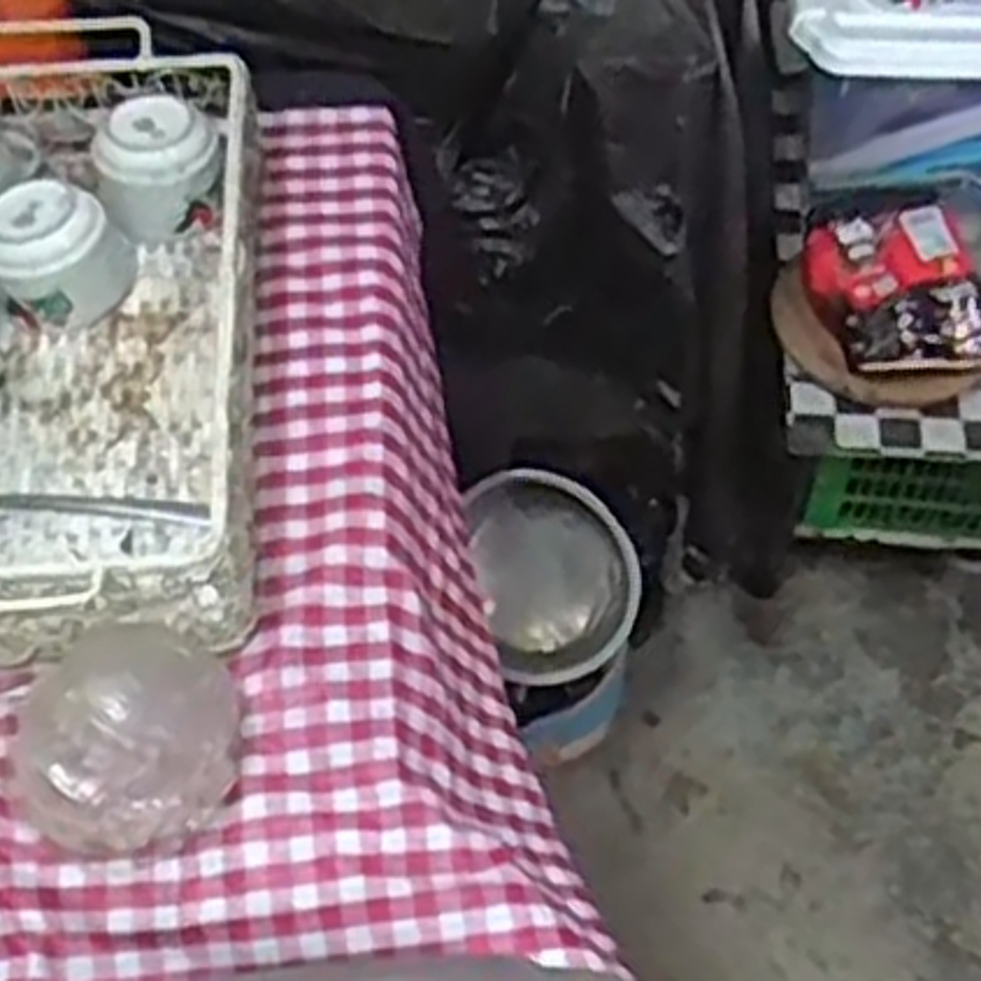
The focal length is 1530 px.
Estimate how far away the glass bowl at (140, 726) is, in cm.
75.9
